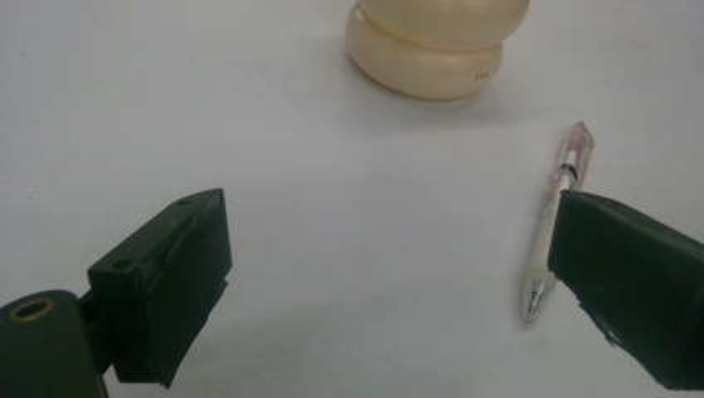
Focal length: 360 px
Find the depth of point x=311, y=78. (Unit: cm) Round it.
About 22 cm.

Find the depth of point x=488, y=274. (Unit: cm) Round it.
About 15 cm.

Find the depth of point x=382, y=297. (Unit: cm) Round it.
About 13 cm.

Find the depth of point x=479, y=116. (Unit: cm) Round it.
About 22 cm.

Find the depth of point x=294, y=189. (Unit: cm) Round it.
About 16 cm.

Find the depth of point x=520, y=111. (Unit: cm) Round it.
About 23 cm.

